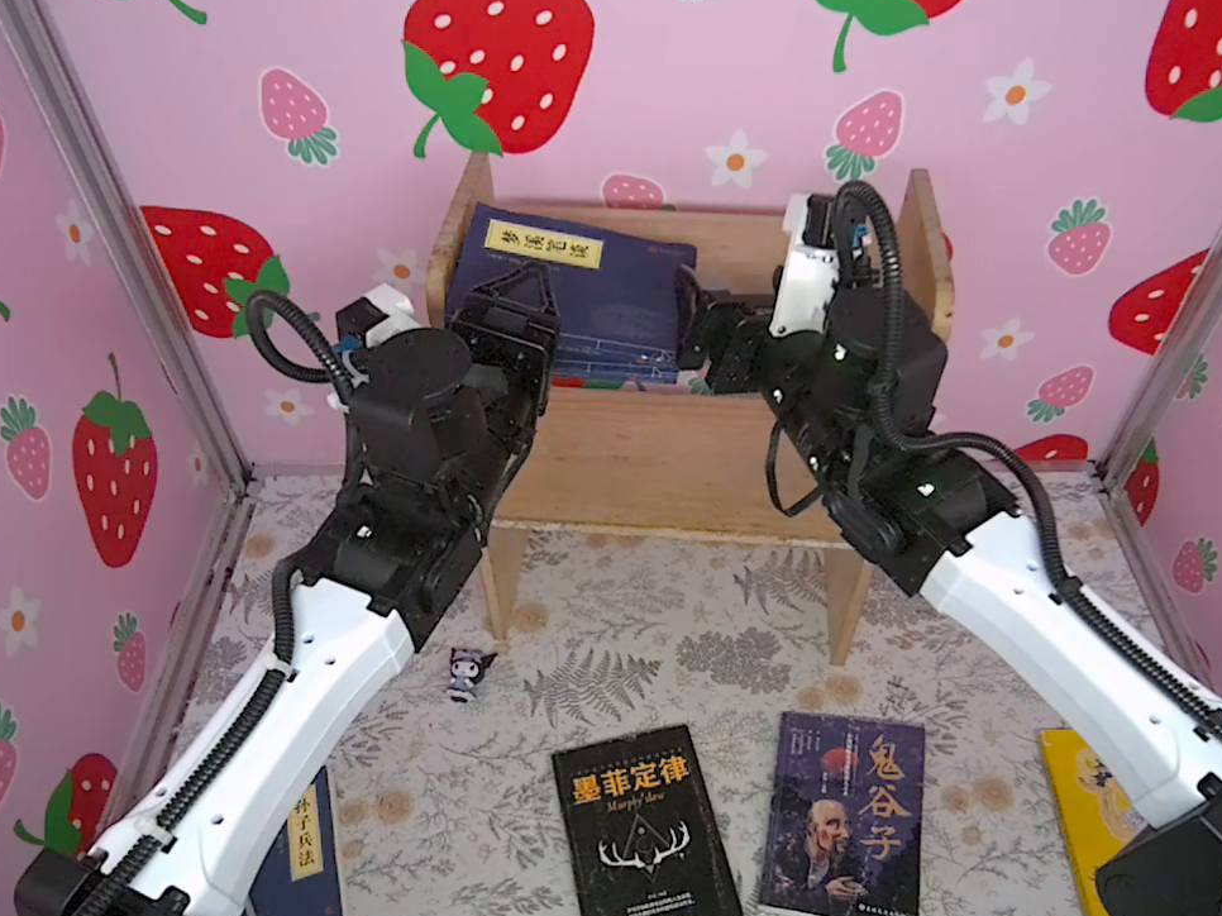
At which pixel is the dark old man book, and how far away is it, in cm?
(845, 823), 91.2 cm
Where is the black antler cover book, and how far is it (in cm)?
(650, 866), 88.4 cm
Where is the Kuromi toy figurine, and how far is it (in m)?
(466, 667), 1.011 m
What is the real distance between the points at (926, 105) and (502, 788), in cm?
81.1
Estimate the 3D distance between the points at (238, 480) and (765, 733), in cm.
78.6
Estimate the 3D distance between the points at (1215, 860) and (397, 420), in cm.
46.3
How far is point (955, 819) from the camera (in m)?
0.93
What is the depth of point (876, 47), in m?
0.87
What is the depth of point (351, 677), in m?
0.50
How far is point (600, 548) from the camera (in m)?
1.16
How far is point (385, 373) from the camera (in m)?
0.51
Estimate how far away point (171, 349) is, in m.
1.09
